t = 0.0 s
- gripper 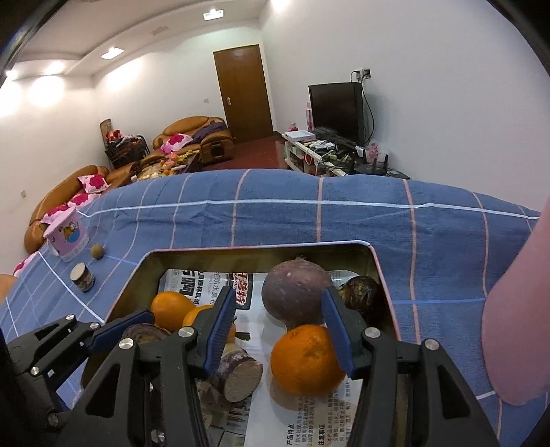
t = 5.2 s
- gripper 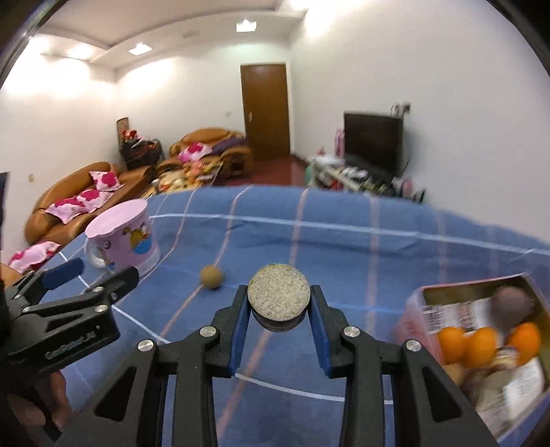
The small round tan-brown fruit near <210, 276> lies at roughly 8.3 inches from the camera.
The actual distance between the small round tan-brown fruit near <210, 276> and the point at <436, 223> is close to 10.5 inches.
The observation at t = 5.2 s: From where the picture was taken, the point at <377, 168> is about 56.9 inches away.
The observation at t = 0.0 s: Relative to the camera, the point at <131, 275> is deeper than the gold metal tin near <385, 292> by 1.6 inches.
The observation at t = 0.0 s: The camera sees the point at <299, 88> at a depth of 86.8 inches.
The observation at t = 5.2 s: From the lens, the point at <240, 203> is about 10.9 inches away.
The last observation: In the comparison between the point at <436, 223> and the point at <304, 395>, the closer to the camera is the point at <304, 395>.
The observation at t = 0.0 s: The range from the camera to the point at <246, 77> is 126.2 inches.
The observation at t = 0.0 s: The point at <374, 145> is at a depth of 46.1 inches.
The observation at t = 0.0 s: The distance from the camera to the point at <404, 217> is 6.5 inches.
